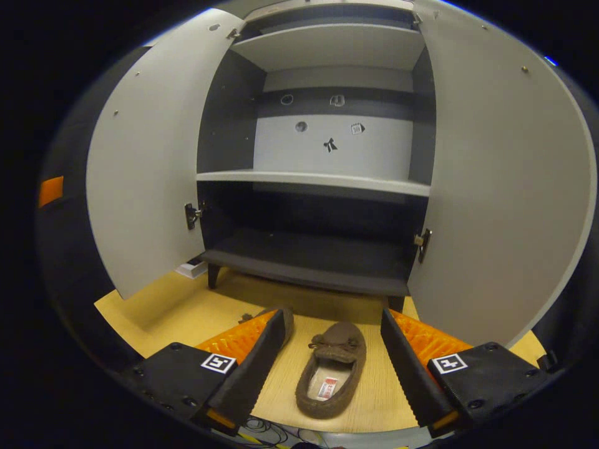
What distance separates the floor @ (183, 312) from the camera in millimetres? About 372 millimetres.
What's the distance from my viewpoint to the spot at pixel (396, 163) in millimetres? Depth: 516 millimetres.
If you stretched a string from the spot at pixel (475, 291) straight to the floor @ (183, 312), how long would it be in millimetres? approx 535 millimetres
does the spot at pixel (245, 277) sit closer to the lens than the spot at pixel (437, 264) does
Reply YES or NO. NO
